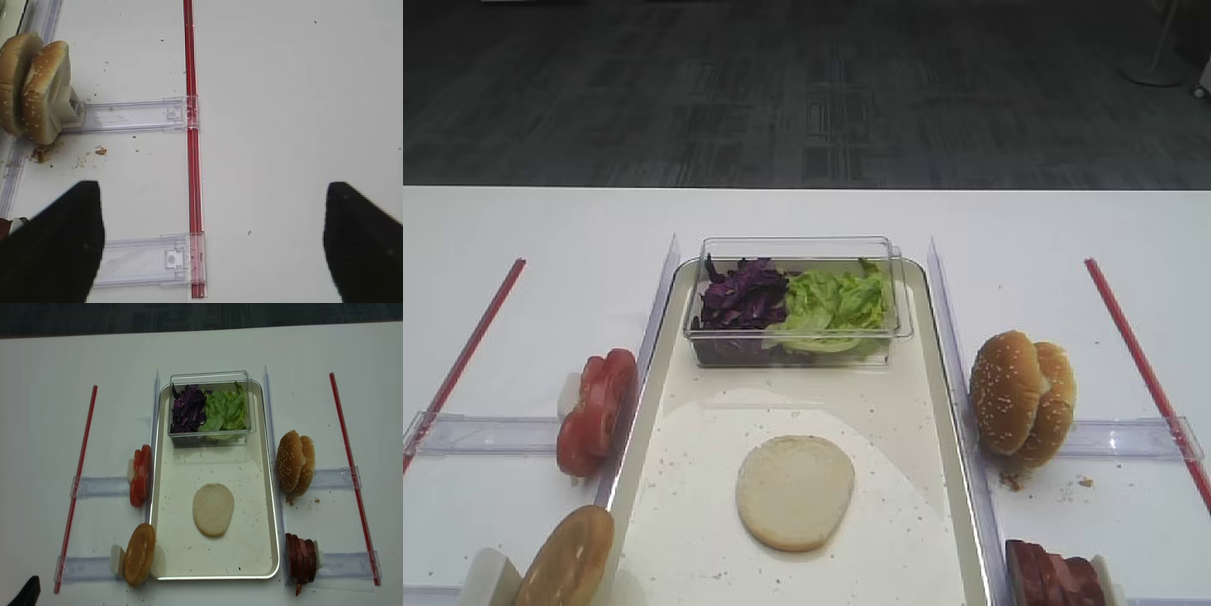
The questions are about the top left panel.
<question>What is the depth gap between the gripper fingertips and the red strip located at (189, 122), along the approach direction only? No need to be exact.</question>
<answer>27 cm.</answer>
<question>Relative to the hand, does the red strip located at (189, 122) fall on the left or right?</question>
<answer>Left.</answer>
